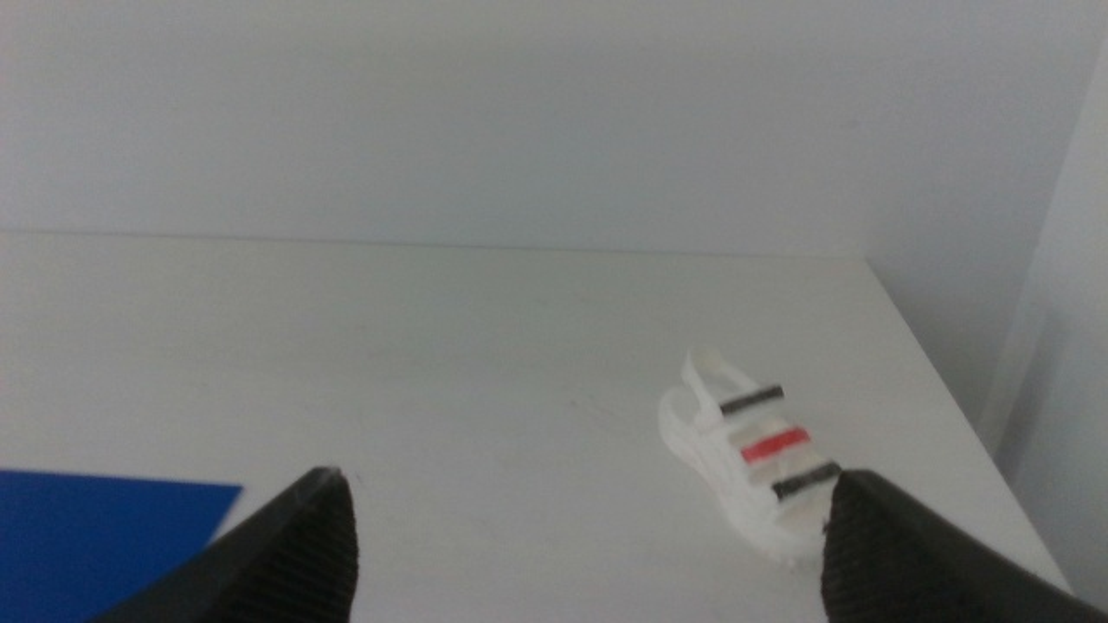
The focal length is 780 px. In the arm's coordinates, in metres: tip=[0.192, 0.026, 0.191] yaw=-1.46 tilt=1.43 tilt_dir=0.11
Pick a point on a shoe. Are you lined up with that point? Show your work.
Shoe: pixel (748, 454)
Going straight down, the gripper lands: below the image
Offset right in the image ≈ 0.087 m
Offset up in the image ≈ 0.206 m
Image right, in the arm's axes = (cos(yaw), sin(yaw)) = (cos(-1.46), sin(-1.46)) = (0.111, -0.994)
Image up, in the arm's axes = (-sin(yaw), cos(yaw)) = (0.994, 0.111)
Move = offset right * image right + offset up * image up = 0.087 * (0.111, -0.994) + 0.206 * (0.994, 0.111) = (0.214, -0.064) m
New position = tip + move = (0.192, 0.026) + (0.214, -0.064) = (0.406, -0.038) m
Distance to move = sqrt(0.214^2 + (-0.064)^2) = 0.223 m
Lined up (within 0.02 m)? 0.223 >= 0.02, so no
